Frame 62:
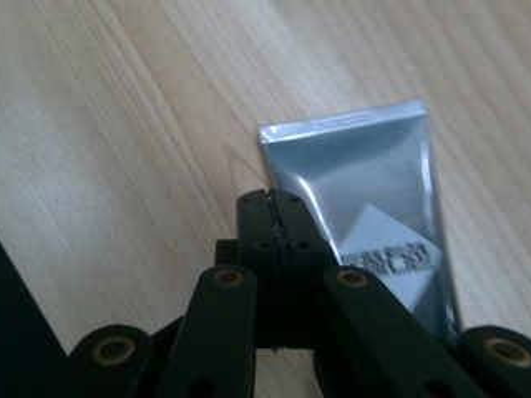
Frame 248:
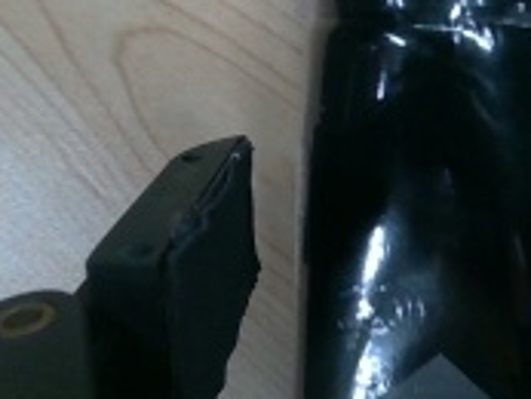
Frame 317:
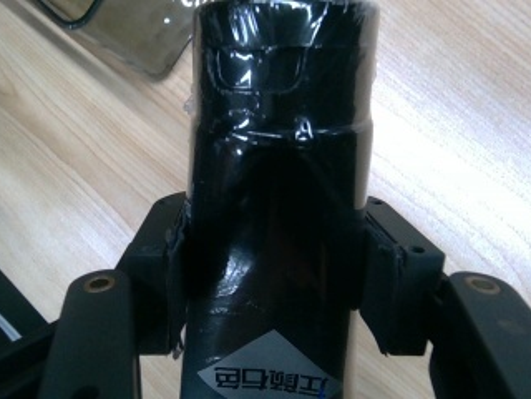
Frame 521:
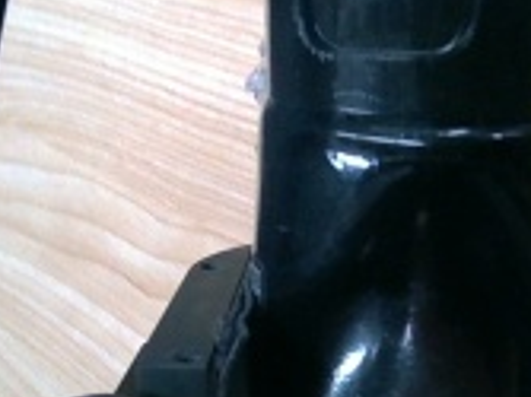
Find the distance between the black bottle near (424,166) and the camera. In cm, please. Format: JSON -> {"result_cm": 6.8}
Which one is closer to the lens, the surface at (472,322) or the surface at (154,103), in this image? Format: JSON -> {"result": "surface at (472,322)"}
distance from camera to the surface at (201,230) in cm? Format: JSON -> {"result_cm": 23.6}
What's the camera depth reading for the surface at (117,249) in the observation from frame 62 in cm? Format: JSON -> {"result_cm": 14.1}
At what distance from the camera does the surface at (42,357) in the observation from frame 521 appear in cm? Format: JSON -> {"result_cm": 29.4}
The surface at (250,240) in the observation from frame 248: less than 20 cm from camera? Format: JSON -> {"result": true}
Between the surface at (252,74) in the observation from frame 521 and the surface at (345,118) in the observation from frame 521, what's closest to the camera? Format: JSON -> {"result": "surface at (345,118) in the observation from frame 521"}
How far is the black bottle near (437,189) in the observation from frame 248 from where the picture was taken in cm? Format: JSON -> {"result_cm": 8.3}
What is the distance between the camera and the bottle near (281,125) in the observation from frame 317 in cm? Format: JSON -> {"result_cm": 7.0}
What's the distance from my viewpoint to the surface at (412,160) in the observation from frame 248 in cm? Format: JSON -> {"result_cm": 8.3}
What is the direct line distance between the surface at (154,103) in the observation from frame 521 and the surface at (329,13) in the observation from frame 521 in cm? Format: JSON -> {"result_cm": 18.8}
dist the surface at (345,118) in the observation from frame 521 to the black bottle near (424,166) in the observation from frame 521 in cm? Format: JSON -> {"result_cm": 0.9}
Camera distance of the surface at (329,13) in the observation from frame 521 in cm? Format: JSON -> {"result_cm": 7.0}
